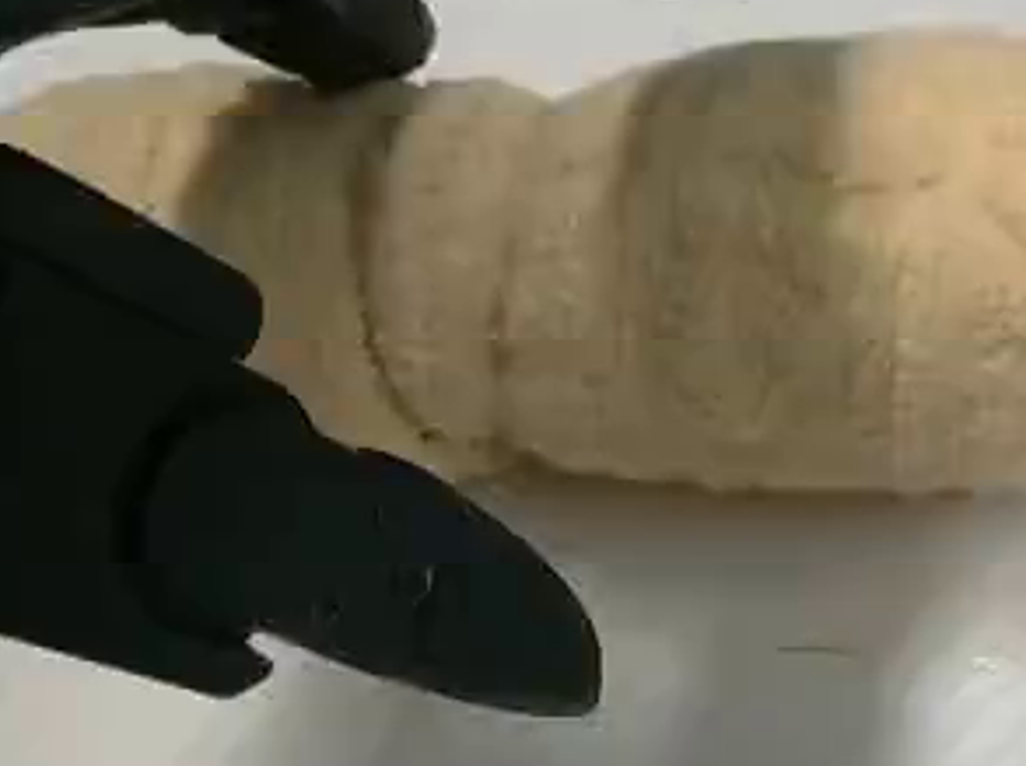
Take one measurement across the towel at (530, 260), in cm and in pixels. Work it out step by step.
Actual size ≈ 5.4 cm
Edges: (523, 87), (539, 475)
Size in pixels = √((539 - 523)² + (475 - 87)²) = 388 px
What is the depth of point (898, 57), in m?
0.174
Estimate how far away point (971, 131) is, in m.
0.165
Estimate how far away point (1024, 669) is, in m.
0.172
